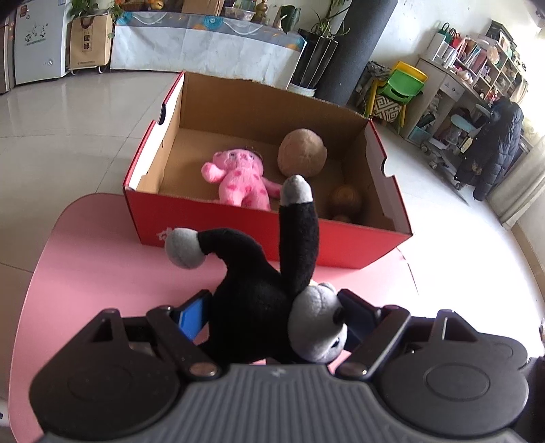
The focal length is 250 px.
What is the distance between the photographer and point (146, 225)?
0.247m

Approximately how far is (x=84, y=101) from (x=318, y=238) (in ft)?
4.529

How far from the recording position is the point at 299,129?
37.4cm

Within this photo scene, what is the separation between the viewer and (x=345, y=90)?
4.997 ft

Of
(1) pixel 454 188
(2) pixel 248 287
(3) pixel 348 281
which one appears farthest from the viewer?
(1) pixel 454 188

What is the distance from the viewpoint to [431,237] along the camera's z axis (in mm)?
1017

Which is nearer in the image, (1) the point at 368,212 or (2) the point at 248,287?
(2) the point at 248,287

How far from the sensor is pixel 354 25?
1158 millimetres

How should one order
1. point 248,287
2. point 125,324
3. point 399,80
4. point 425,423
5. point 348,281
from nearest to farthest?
point 425,423 < point 125,324 < point 248,287 < point 348,281 < point 399,80

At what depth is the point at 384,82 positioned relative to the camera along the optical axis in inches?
57.56

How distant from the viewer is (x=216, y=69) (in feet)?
4.274

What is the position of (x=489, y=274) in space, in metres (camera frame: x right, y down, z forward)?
(1.200, 0.227, 1.056)

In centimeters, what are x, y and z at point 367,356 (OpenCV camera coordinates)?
(2.6, 3.6, 6.5)

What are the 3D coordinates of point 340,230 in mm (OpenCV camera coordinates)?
(66, -4, 262)

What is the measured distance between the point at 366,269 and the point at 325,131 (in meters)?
0.246

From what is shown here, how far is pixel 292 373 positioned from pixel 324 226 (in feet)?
0.675

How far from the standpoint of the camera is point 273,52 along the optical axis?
1253 mm

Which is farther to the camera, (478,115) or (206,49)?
(478,115)

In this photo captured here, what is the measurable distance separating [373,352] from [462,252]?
1360mm

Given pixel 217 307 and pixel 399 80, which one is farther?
pixel 399 80

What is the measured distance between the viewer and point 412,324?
3.32 inches

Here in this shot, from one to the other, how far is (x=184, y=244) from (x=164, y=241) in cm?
16.4

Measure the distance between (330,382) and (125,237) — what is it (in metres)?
0.313
